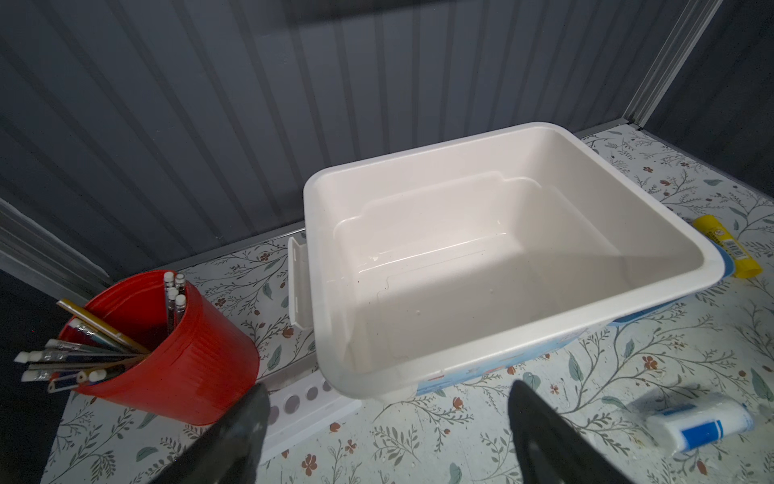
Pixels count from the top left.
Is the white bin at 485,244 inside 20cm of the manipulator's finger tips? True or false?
False.

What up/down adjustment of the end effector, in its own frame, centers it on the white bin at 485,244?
Down: 11.5cm.

